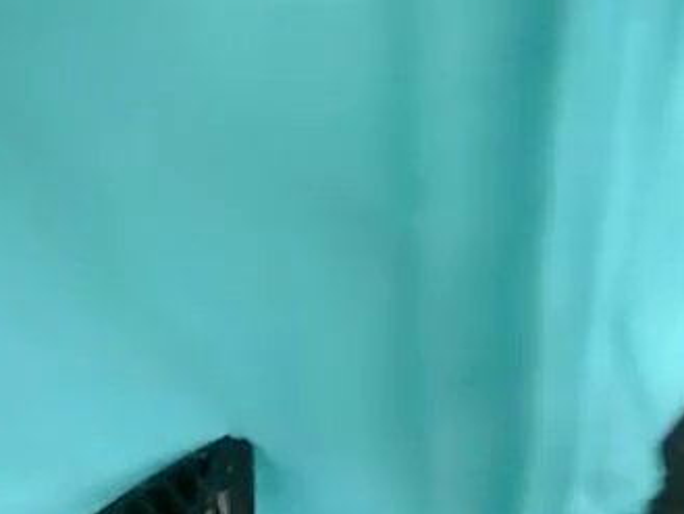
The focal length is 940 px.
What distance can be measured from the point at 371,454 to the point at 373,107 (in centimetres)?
5.0

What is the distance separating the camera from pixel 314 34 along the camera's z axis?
4.62 inches

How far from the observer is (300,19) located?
117mm

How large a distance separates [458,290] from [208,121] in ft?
0.131

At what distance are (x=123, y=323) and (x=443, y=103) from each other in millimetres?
52

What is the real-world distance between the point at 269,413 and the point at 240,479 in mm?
13

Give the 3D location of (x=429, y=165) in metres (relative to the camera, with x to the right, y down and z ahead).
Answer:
(0.011, -0.012, 0.123)

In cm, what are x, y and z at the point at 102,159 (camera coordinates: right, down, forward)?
(-3.1, -1.3, 12.2)

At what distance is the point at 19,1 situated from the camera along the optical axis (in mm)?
115

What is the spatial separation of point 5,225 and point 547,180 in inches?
2.80

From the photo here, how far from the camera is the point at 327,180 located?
123mm

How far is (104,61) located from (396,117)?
3.7cm

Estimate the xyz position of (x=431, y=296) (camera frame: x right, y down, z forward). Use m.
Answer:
(0.012, 0.005, 0.128)

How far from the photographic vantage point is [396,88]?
12.0 centimetres

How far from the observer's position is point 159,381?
132mm

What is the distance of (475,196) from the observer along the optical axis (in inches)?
4.89

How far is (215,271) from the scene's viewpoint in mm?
127

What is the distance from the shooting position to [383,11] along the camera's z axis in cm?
11.7
